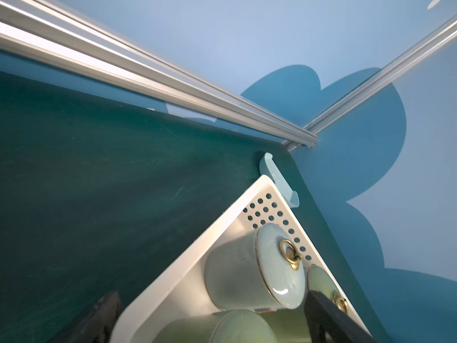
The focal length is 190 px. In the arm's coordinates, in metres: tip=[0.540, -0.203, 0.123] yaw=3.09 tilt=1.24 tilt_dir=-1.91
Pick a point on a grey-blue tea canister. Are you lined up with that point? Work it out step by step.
Grey-blue tea canister: at (255, 276)
Spot straight below the gripper: (131, 316)
Error right in the picture ≈ 0.078 m
Error up in the picture ≈ 0.028 m
Picture right, in the arm's axes = (cos(yaw), sin(yaw)) = (cos(3.09), sin(3.09)) = (-0.999, 0.052)
Picture up, in the arm's axes = (-sin(yaw), cos(yaw)) = (-0.052, -0.999)
Move = error right × picture right + error up × picture up = 0.078 × (-0.999, 0.052) + 0.028 × (-0.052, -0.999) = (-0.079, -0.024) m
Target = tip + move = (0.540, -0.203) + (-0.079, -0.024) = (0.461, -0.227) m
Length of the move = √((-0.079)² + (-0.024)²) = 0.083 m
Lined up (within 0.02 m)? 0.083 ≥ 0.02, so no
